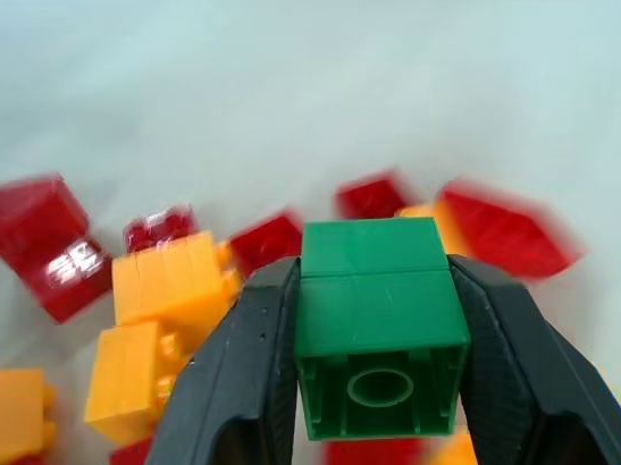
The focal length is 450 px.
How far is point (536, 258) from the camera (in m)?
0.166
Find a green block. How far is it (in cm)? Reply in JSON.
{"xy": [380, 326], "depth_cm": 7.8}
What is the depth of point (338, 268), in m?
0.091
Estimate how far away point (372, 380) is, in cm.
8.9
